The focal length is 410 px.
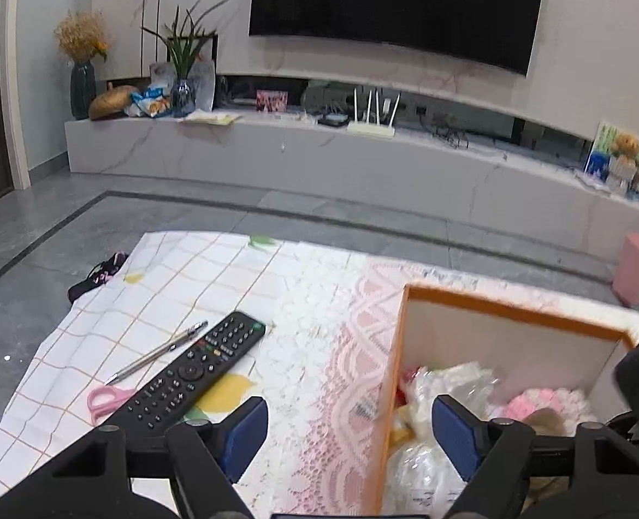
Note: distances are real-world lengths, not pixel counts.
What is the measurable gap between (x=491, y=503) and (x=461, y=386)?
17.5cm

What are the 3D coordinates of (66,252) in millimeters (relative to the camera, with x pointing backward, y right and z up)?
(-1284, -926, 51)

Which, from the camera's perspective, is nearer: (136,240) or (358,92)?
(136,240)

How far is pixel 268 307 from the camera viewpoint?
1.478 ft

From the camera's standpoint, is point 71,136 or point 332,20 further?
point 71,136

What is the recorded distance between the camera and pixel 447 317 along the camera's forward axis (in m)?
0.314

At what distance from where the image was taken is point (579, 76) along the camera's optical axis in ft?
4.608

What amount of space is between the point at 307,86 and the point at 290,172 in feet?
1.450

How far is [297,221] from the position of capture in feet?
5.027

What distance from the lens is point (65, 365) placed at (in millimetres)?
355

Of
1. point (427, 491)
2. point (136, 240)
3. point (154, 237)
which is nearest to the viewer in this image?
point (427, 491)

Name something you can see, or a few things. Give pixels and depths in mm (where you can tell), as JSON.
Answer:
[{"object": "long black plastic remote control", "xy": [190, 374], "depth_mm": 341}, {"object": "pink-and-white lace cloth", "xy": [343, 378]}, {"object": "slim silver metal pen", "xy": [158, 352], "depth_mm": 374}]

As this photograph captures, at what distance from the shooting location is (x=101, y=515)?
0.053 metres

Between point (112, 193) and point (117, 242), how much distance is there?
505 mm

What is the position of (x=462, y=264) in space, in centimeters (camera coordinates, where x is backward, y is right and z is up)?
(-135.5, 49.3, -1.3)

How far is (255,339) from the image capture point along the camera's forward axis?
1.304ft

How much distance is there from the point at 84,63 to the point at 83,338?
2043 mm

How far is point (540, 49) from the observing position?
55.32 inches
